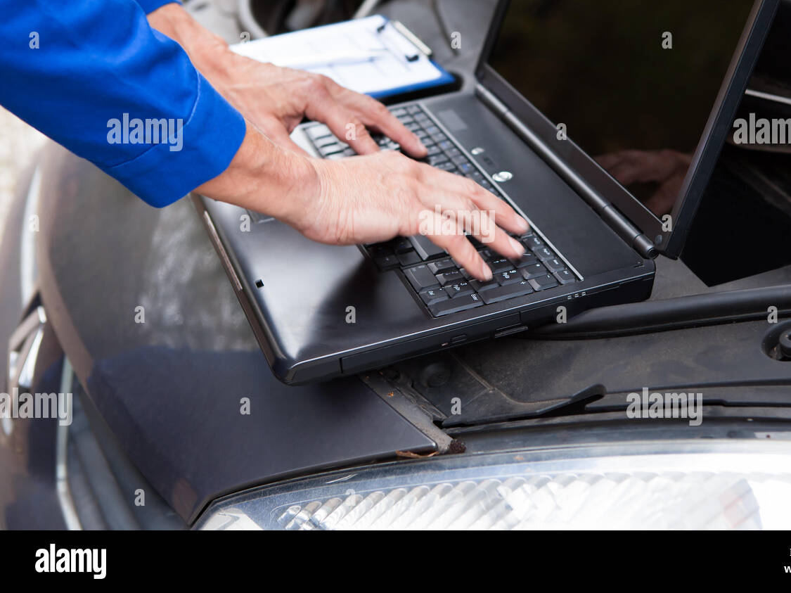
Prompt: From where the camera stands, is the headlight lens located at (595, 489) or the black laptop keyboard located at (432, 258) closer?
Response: The headlight lens

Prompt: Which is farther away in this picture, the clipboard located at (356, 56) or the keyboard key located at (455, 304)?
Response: The clipboard

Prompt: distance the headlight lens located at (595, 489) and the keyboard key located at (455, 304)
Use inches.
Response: 6.6 in

